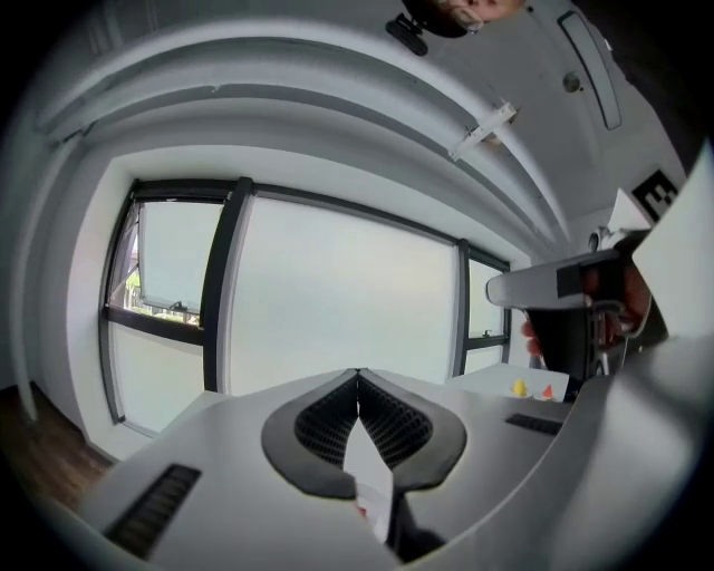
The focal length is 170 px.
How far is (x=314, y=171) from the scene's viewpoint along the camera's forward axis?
71.4cm

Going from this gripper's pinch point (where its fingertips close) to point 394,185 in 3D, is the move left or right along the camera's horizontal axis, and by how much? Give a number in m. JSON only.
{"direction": "right", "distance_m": 0.181}

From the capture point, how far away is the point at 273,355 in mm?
814

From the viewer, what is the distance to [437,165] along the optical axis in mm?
832

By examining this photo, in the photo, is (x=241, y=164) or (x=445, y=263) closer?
(x=241, y=164)

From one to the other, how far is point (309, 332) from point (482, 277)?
1568 mm

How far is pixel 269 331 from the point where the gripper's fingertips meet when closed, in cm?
87.1

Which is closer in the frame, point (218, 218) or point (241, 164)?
point (241, 164)

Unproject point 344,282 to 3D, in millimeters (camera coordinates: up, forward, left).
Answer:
(31, 978, 79)

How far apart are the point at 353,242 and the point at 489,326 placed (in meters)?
1.52

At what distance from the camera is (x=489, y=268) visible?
1437 mm

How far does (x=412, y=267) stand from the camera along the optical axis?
3.777ft

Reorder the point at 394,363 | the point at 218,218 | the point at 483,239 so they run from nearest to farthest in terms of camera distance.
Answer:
the point at 218,218 → the point at 394,363 → the point at 483,239

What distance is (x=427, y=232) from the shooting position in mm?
1153

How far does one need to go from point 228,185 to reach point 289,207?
384 mm

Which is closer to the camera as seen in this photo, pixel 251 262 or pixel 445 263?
pixel 251 262

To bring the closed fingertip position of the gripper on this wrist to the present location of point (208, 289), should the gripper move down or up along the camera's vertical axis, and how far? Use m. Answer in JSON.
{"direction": "up", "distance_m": 0.047}

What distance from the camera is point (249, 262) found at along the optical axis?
808 millimetres

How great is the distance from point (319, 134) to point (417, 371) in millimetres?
1556

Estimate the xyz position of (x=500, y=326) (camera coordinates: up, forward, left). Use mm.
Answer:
(-413, 1475, -1537)

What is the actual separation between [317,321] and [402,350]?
59.6cm

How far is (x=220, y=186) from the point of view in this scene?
70.3 cm

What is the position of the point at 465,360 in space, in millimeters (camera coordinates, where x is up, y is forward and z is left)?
(-598, 1179, -884)

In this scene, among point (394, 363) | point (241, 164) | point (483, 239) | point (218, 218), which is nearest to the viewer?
point (241, 164)

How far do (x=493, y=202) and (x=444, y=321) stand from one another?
102.7 cm

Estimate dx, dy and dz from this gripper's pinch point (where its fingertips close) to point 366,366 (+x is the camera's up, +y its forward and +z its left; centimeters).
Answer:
(-43.0, 87.0, -4.6)

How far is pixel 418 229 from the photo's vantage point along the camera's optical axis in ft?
3.69
